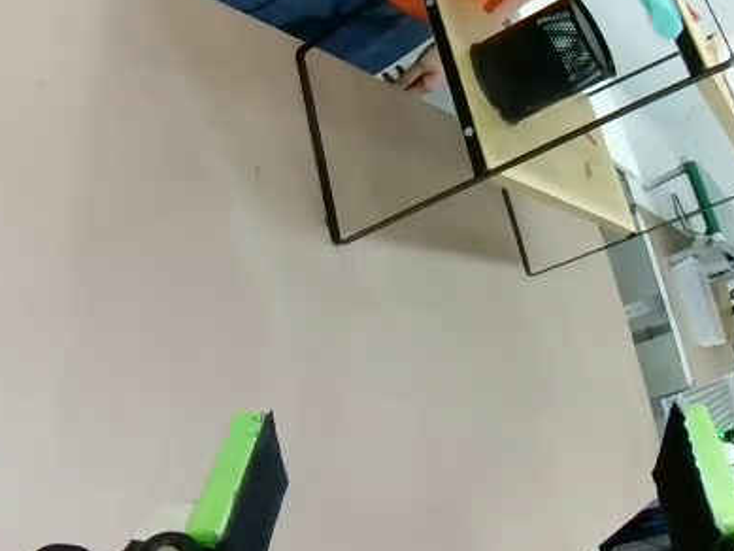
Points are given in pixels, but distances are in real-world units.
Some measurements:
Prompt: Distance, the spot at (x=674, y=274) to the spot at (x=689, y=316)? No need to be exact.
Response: 0.15 m

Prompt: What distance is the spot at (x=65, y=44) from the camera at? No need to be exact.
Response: 0.43 m

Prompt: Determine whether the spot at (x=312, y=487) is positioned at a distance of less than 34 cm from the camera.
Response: No

